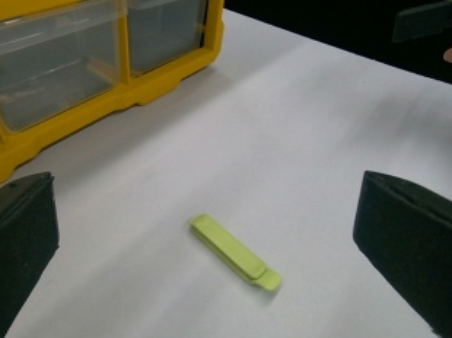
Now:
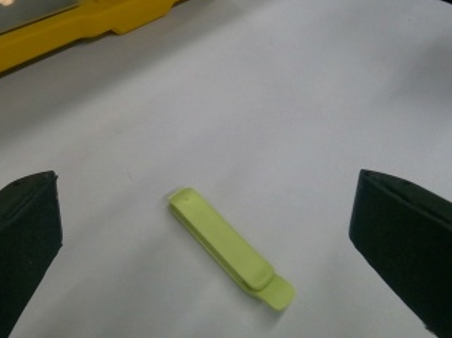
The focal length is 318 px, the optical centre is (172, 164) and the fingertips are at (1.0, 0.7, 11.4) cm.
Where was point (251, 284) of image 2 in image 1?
[250, 275]
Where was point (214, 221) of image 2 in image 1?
[223, 234]
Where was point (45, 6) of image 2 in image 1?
[91, 91]
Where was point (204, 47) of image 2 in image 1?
[207, 111]
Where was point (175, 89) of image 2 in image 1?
[187, 144]
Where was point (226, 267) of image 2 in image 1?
[232, 265]
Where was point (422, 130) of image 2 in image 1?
[376, 164]
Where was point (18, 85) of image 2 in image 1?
[71, 147]
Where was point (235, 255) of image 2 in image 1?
[239, 256]
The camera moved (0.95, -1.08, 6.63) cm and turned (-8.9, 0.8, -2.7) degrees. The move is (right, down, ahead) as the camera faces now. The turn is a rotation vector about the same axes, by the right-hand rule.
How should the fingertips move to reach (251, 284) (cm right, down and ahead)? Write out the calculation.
Same point in image 1: (250, 275)
Lens distortion: small
Corrected for the turn = (250, 275) rotated by (8.9, -0.8, 2.7) degrees = (238, 225)
Shift in y = 225 − 284 = -59 px
Pixels from centre = 225 − 164 = 61 px
Depth = (focal length × move down − pixels from centre × move ahead) / shift = (318 × (-1.08) − 61 × 6.63) / (-59) = (-343.44 − 404.43) / (-59) = -747.87 / (-59) = 12.7 cm
Right of the camera = (x − centre x) × depth / focal length = (251 − 172) × 12.7 / 318 = 3.2 cm
Down from the camera = (y − centre y) × depth / focal length = (284 − 164) × 12.7 / 318 = 4.8 cm
From the fingertips = (right, down, depth) − fingertips = (3.2, 4.8, 12.7) − (1.0, 0.7, 11.4) = (2.2, 4.1, 1.3) cm
Would closing now pinch that exact spot? no
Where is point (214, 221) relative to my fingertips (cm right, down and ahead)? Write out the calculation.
Same point in image 1: (223, 234)
Lens distortion: small
Corrected for the turn = (223, 234) rotated by (8.9, -0.8, 2.7) degrees = (215, 186)
Shift in y = 186 − 221 = -35 px
Pixels from centre = 186 − 164 = 22 px
Depth = (focal length × move down − pixels from centre × move ahead) / shift = (318 × (-1.08) − 22 × 6.63) / (-35) = (-343.44 − 145.86) / (-35) = -489.3 / (-35) = 14.0 cm
Right of the camera = (x − centre x) × depth / focal length = (214 − 172) × 14.0 / 318 = 1.8 cm
Down from the camera = (y − centre y) × depth / focal length = (221 − 164) × 14.0 / 318 = 2.5 cm
From the fingertips = (right, down, depth) − fingertips = (1.8, 2.5, 14.0) − (1.0, 0.7, 11.4) = (0.8, 1.8, 2.6) cm
Would closing now pinch that exact spot? no
